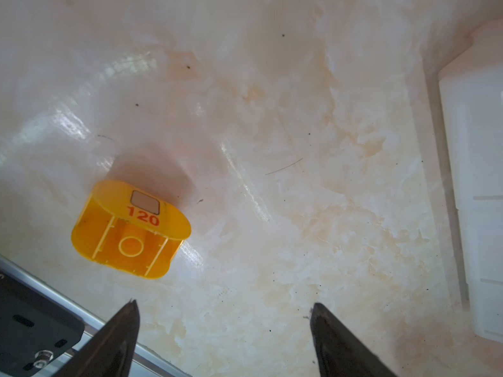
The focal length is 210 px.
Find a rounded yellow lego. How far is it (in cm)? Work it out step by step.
Position in the image: (129, 232)
Edges: (83, 209), (175, 253)
Span in pixels = √((175 − 83)² + (253 − 209)²) = 102 px
Real span ≈ 6.0 cm
Depth = focal length × real span ÷ span in pixels = 210 × 6.0 ÷ 102 = 12.4 cm
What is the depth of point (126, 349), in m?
0.082
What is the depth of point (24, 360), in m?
0.186
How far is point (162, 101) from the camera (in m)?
0.134
